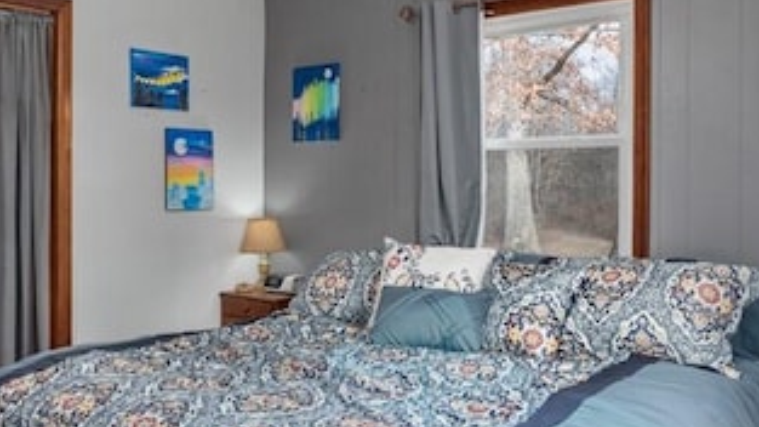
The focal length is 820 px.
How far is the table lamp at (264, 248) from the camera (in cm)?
450.8
